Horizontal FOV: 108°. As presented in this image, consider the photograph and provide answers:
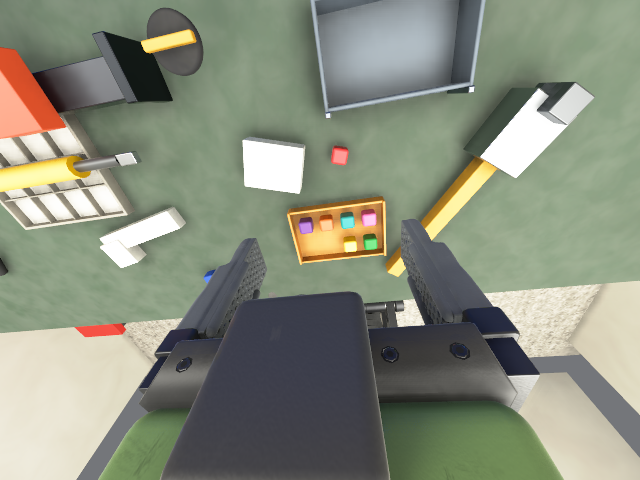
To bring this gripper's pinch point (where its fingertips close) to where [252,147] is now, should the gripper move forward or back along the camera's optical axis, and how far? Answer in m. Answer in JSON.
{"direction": "forward", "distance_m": 0.204}

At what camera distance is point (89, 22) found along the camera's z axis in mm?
318

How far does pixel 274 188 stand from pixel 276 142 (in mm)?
73

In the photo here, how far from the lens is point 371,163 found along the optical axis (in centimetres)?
40.1

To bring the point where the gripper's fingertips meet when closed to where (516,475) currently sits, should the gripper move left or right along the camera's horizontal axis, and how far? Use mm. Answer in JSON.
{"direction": "right", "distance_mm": 28}

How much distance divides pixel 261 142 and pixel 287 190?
0.275 ft

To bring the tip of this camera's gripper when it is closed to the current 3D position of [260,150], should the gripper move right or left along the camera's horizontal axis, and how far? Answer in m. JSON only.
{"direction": "left", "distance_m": 0.100}

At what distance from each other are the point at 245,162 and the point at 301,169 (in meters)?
0.091

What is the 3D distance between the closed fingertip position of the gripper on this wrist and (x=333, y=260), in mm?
359

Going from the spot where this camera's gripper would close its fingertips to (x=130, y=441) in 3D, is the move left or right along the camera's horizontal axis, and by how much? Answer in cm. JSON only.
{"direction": "left", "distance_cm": 5.1}

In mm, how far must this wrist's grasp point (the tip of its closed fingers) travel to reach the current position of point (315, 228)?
312

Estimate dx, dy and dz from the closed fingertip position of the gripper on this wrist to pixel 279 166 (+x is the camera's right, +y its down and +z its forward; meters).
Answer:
(-0.072, -0.124, 0.217)

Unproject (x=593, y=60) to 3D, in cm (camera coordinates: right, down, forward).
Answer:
(37.4, -24.6, 31.7)

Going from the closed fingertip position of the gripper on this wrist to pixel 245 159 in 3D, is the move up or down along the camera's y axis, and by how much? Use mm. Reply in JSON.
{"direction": "up", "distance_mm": 134}

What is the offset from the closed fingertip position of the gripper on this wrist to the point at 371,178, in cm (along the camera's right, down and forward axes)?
(8.6, -11.5, 25.6)

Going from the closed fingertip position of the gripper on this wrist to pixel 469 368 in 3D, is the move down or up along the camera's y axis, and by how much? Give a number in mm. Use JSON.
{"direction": "down", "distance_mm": 27}

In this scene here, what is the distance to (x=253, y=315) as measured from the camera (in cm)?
5.3

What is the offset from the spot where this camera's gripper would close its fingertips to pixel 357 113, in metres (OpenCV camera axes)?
(0.053, -0.202, 0.204)

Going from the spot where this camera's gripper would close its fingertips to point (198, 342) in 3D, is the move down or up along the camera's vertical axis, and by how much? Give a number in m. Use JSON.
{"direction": "down", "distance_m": 0.029}

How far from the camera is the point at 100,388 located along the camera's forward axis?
1.722 m
